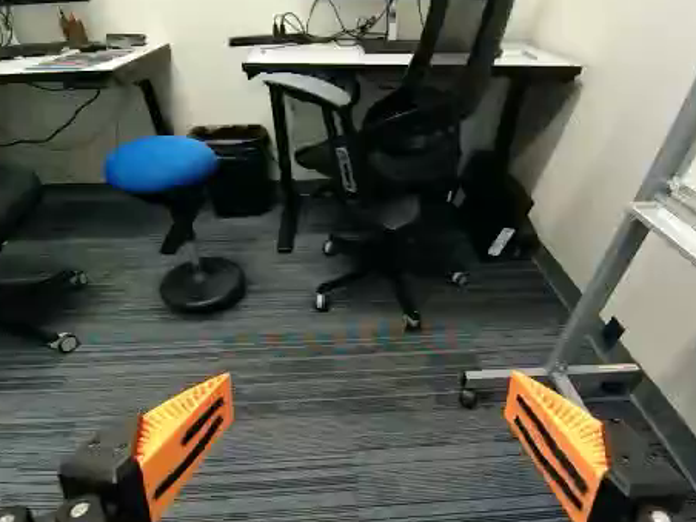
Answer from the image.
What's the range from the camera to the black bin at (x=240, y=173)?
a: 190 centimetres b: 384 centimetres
a
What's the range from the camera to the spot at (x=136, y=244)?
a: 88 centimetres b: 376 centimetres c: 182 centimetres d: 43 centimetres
c
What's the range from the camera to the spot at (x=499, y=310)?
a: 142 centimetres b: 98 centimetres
a
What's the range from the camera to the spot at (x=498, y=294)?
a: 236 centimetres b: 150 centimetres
b
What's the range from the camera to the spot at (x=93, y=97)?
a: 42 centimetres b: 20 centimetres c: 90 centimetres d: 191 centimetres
d
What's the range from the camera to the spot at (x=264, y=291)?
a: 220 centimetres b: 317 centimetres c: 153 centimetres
c
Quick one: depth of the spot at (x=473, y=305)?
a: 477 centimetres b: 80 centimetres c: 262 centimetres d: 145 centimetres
d
